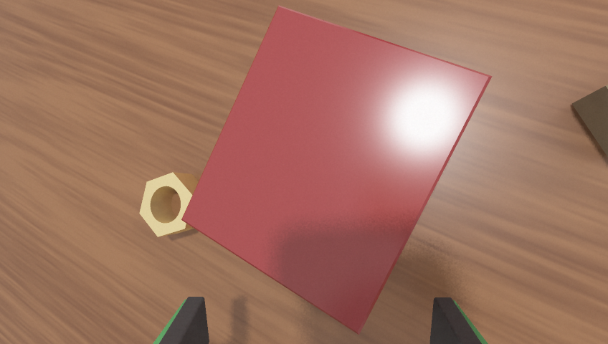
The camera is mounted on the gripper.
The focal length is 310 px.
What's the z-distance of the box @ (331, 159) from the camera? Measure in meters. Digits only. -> 0.096
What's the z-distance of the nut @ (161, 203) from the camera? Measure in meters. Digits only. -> 0.186
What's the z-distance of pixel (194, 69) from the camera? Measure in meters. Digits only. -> 0.195
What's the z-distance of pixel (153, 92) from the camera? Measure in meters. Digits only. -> 0.203
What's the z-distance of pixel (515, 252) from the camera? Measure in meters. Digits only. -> 0.138
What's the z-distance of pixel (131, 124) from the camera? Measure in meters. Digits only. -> 0.207
